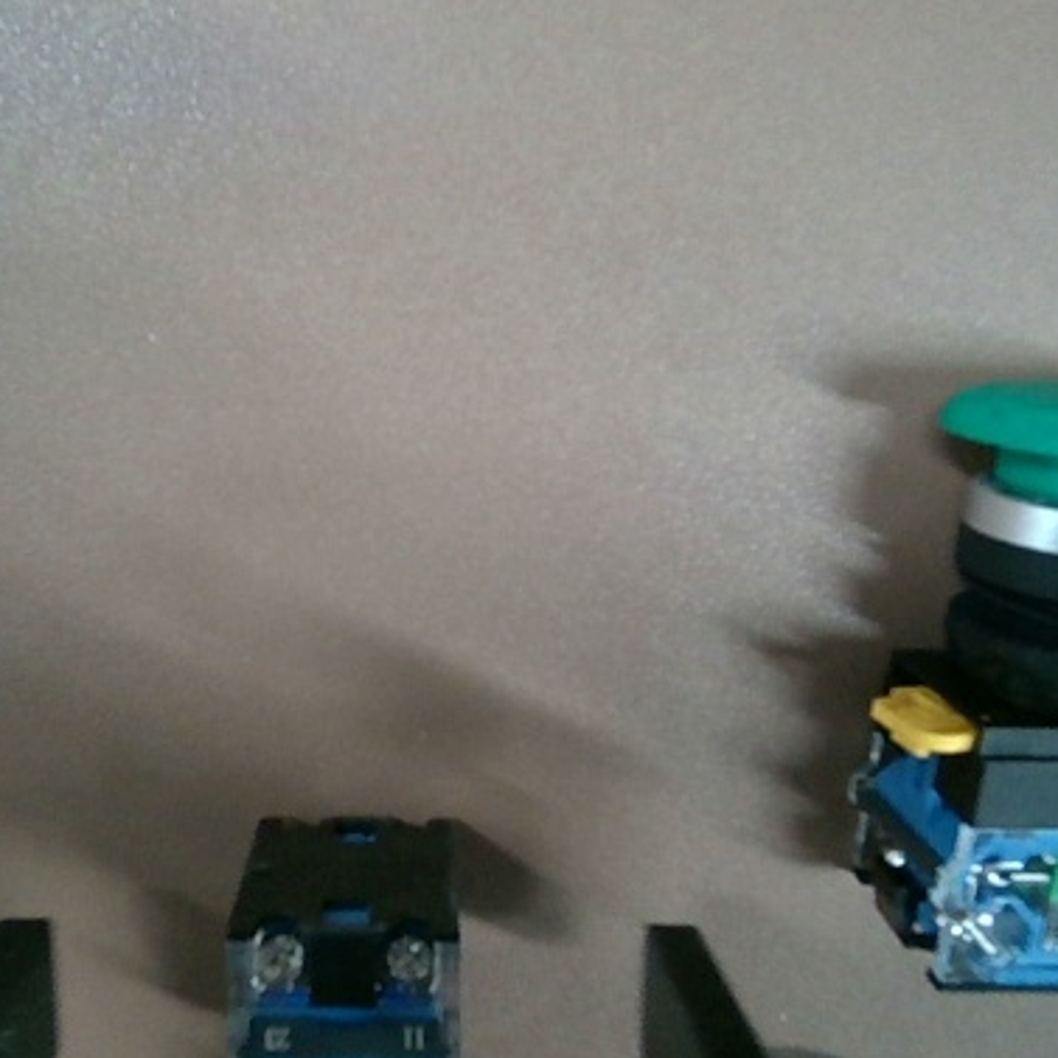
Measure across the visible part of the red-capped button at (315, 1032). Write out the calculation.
Actual size ~ 2.9 cm
Endpoints: (231, 1032), (458, 1032)
Size in pixels = 458 - 231 = 227 px
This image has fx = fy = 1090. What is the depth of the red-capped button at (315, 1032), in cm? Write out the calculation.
Distance from the camera = focal length * actual size / size in pixels = 1090 * 2.9 / 227 = 13.9 cm
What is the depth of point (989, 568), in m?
0.138
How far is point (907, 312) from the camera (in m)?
0.150
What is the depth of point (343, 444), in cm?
15.3
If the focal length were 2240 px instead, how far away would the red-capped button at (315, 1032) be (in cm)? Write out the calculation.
Distance from the camera = focal length * actual size / size in pixels = 2240 * 2.9 / 227 = 28.6 cm
